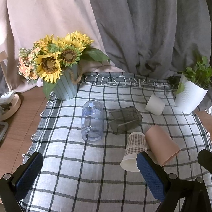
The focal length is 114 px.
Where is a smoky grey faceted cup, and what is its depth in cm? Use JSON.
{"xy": [125, 119], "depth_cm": 32.6}
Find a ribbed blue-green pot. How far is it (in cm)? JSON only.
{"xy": [65, 85], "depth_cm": 41.2}
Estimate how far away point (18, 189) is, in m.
0.056
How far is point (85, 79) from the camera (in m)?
0.530
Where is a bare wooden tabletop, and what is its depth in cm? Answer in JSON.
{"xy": [16, 134], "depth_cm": 38.2}
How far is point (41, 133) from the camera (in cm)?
36.9
